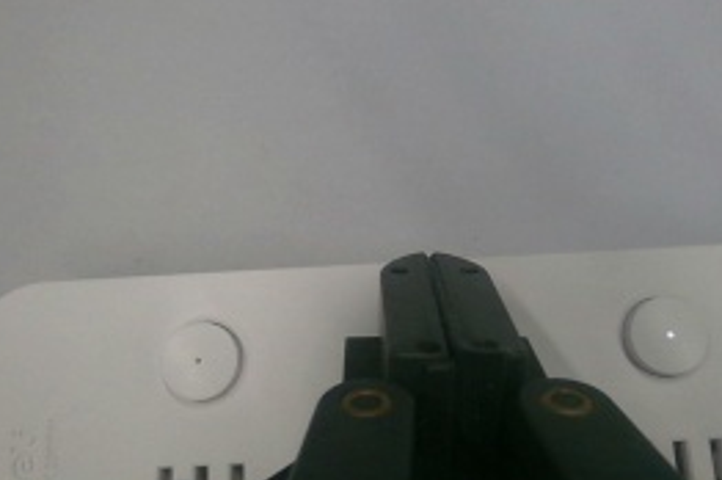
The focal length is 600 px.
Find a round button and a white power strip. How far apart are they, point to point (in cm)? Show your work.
Round button: at (665, 335), depth: about 10.7 cm
White power strip: at (141, 384), depth: about 10.9 cm
Offset across the image: about 9.5 cm
Depth offset = 10.9 - 10.7 = 0.2 cm
Straight-line distance = sqrt(offset across the image^2 + depth offset^2) = sqrt(9.5^2 + 0.2^2) = 9.5 cm
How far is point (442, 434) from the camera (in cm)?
7.0
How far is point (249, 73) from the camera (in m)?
0.155
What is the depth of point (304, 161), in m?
0.149
